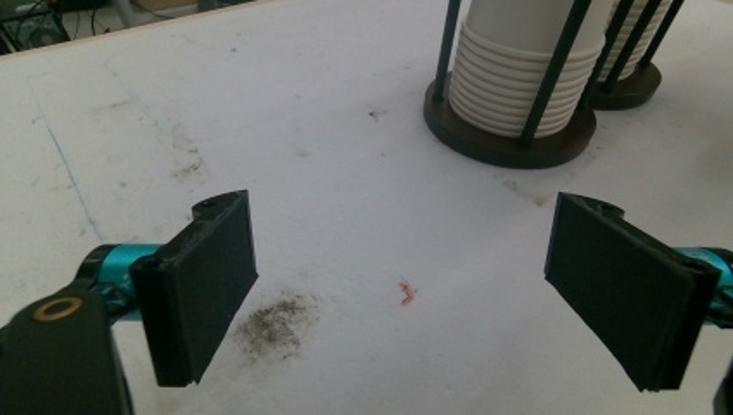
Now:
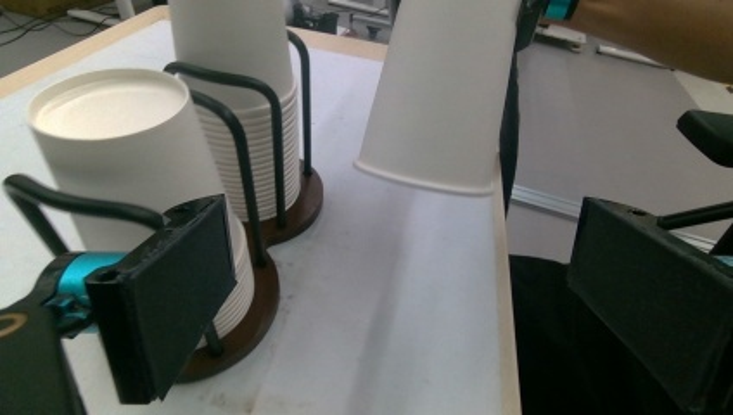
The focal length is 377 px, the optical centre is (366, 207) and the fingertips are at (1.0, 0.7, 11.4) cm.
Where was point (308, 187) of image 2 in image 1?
[643, 73]
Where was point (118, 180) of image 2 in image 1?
out of view
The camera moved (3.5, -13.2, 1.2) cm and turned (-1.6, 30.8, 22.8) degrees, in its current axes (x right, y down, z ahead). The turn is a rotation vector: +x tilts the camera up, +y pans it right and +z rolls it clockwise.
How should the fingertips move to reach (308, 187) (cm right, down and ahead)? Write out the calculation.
Same point in image 1: (643, 73)
Lens distortion: small
With the camera's turn undone = (643, 73) rotated by (1.6, -30.8, -22.8) degrees = (348, 38)
Parallax in y = 38 - 187 = -149 px
Pixels from centre = 38 - 207 = -169 px
Depth = (focal length · move down - pixels from centre · move ahead) / parallax = (377 · (-13.2) - (-169) · 1.2) / (-149) = (-4976.4 - (-202.8)) / (-149) = -4773.6 / (-149) = 32.0 cm
Right of the camera = (x - centre x) · depth / focal length = (308 - 366) · 32.0 / 377 = -4.9 cm
Down from the camera = (y - centre y) · depth / focal length = (187 - 207) · 32.0 / 377 = -1.7 cm
Offset = (right, down, depth) - fingertips = (-4.9, -1.7, 32.0) - (1.0, 0.7, 11.4) = (-5.9, -2.4, 20.6) cm
Between the fingers? no
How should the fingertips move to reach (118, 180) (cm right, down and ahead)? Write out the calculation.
Same point in image 1: out of view, so can't triangulate
Depth ≈ 13.2 cm
Right of the camera = (x - centre x) · depth / focal length = (118 - 366) · 13.2 / 377 = -8.7 cm
Down from the camera = (y - centre y) · depth / focal length = (180 - 207) · 13.2 / 377 = -0.9 cm
Offset = (right, down, depth) - fingertips = (-8.7, -0.9, 13.2) - (1.0, 0.7, 11.4) = (-9.7, -1.6, 1.8) cm
Between the fingers? no
